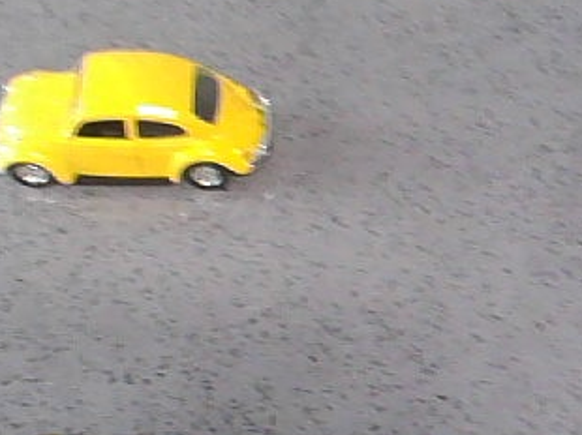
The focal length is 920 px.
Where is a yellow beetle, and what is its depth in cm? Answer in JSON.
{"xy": [137, 117], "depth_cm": 34.0}
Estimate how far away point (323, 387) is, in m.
0.316
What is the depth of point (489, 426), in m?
0.308
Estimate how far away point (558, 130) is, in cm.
37.9
